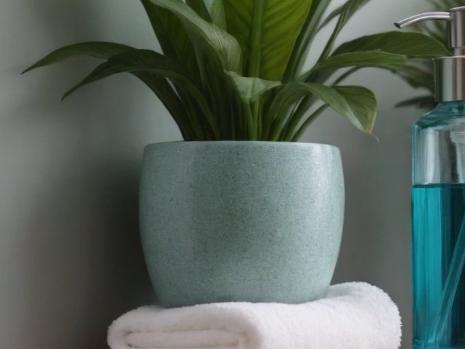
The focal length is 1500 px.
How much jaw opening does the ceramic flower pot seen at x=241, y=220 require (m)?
0.111
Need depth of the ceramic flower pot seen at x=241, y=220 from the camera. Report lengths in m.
0.814
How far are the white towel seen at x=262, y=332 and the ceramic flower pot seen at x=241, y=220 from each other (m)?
0.067
